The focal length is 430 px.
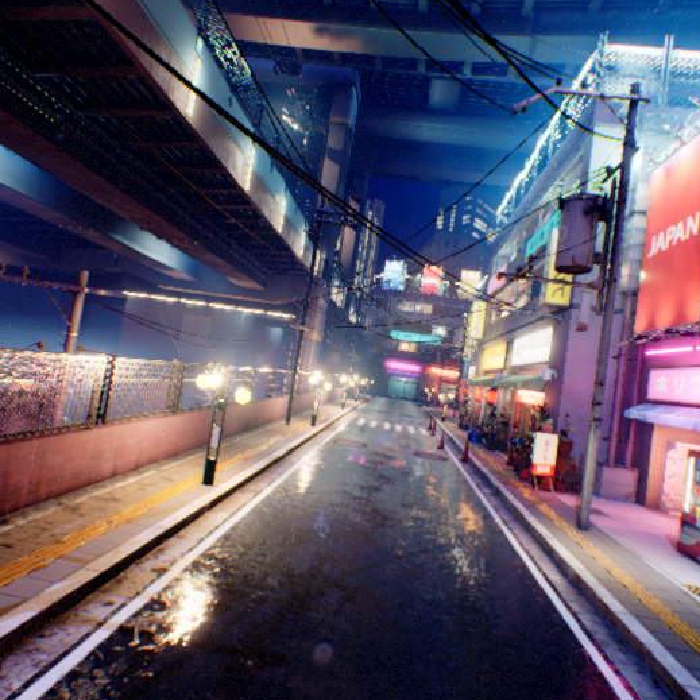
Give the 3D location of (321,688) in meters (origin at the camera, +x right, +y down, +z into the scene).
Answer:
(-0.24, 3.02, 3.84)

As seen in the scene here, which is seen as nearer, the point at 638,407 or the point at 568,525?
the point at 568,525

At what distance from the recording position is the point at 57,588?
4.50 m

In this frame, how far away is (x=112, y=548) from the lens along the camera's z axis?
18.1 feet

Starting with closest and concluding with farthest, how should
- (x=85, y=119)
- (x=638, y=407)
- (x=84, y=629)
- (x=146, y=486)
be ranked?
(x=84, y=629), (x=146, y=486), (x=638, y=407), (x=85, y=119)

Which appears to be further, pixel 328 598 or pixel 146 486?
pixel 146 486

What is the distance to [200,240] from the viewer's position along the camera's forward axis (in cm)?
2198

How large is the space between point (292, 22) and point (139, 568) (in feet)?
101

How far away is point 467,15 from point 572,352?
36.7 ft

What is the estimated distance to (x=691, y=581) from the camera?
6.92 meters

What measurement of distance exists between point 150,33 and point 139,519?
11.5 m

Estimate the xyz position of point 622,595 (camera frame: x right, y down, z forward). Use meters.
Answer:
(3.95, 3.55, 6.06)

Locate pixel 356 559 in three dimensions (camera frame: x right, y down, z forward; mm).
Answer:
(118, 3215, 6613)

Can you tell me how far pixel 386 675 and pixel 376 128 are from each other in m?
41.1

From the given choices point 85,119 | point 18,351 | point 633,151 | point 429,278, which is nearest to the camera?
point 18,351

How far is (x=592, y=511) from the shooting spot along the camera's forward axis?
10732mm

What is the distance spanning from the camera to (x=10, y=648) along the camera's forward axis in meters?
3.82

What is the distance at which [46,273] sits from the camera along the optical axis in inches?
1442

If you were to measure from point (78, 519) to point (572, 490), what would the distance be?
41.2 feet

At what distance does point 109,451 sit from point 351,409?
940 inches

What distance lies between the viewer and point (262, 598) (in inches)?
204

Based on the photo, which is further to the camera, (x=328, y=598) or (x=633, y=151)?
(x=633, y=151)

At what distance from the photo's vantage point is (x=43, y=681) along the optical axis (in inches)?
140
